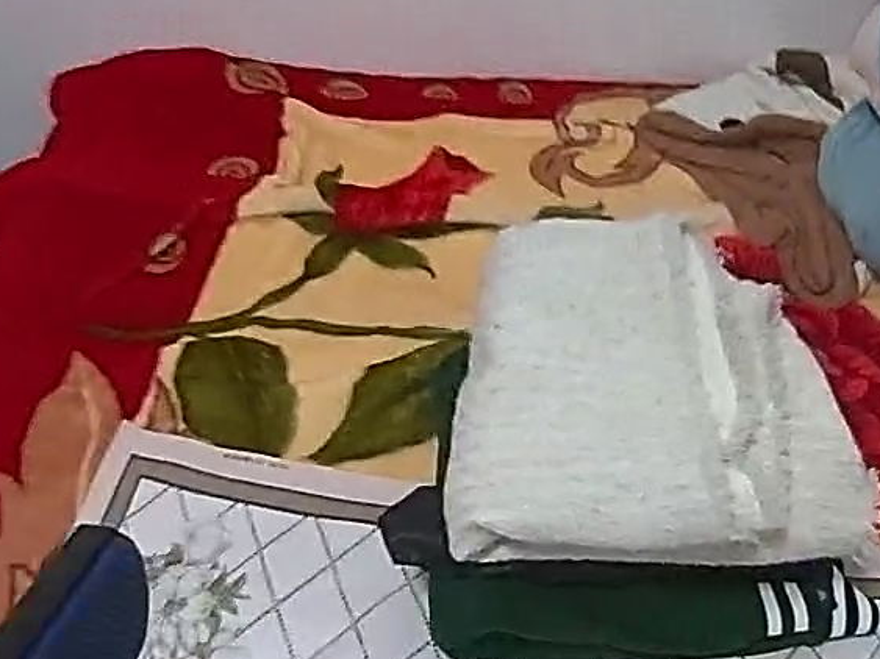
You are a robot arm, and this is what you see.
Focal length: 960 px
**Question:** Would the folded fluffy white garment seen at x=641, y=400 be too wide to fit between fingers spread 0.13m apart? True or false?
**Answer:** true

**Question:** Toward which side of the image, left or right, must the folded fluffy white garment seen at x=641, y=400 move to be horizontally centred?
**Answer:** left

